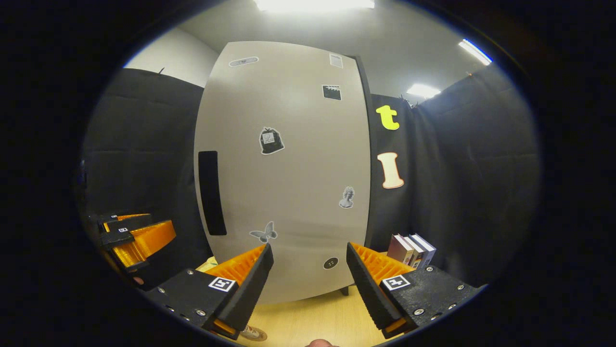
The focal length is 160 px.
> Next: depth of pixel (379,84) minus depth of pixel (363,276).
109.5 cm
> What is the distance between the camera and pixel (417,271)?
6.2 cm
> Which object lies further away from the lens, pixel (267,257) or pixel (399,88)?
Pixel (399,88)
> Could you estimate how far pixel (406,86) is from the camera?
121.6 cm
> How far apart are pixel (267,257) and pixel (406,86) in real space, point to point?
206.1 cm
